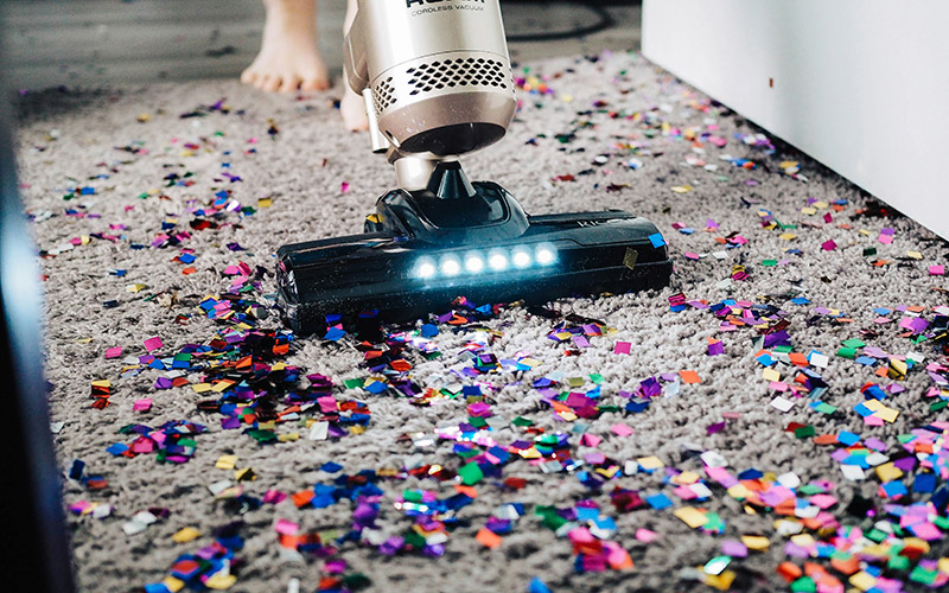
<question>Along its longest axis, how long is the black vacuum nozzle located at (465,255)?
[A] 5.6 centimetres [B] 2.7 centimetres [C] 24.5 centimetres [D] 11.7 centimetres</question>
<answer>[C]</answer>
